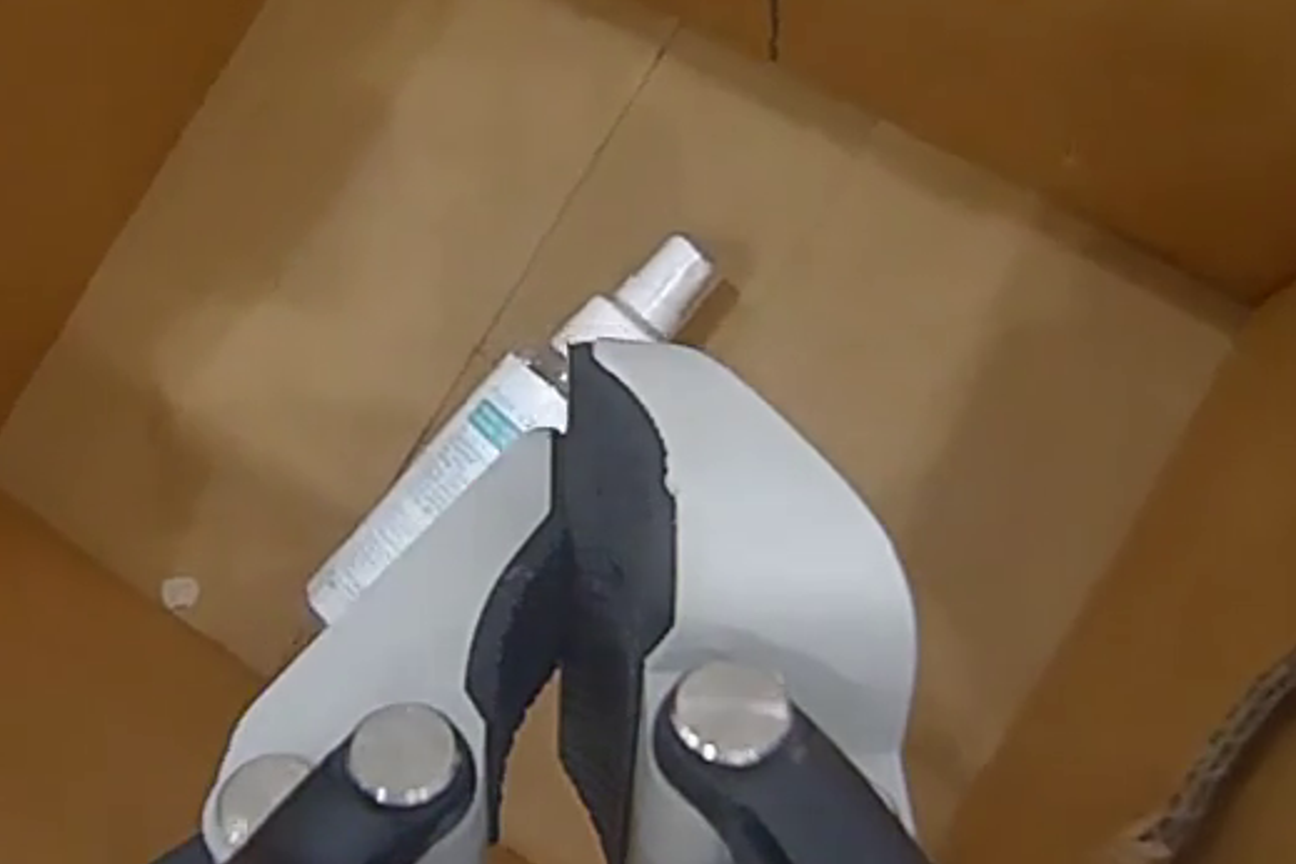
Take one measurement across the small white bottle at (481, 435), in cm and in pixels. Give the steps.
Physical size ~ 13.2 cm
Edge pixels: (309, 580), (703, 250)
Apparent size = sqrt((703 - 309)**2 + (580 - 250)**2) = 514 px
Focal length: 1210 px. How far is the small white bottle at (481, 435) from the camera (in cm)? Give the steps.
Depth = focal length * physical size / apparent size = 1210 * 13.2 / 514 = 31.1 cm
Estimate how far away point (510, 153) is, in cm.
34.1
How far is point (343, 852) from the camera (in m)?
0.08
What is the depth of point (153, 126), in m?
0.34
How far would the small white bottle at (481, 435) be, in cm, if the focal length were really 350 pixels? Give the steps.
Depth = focal length * physical size / apparent size = 350 * 13.2 / 514 = 9.0 cm
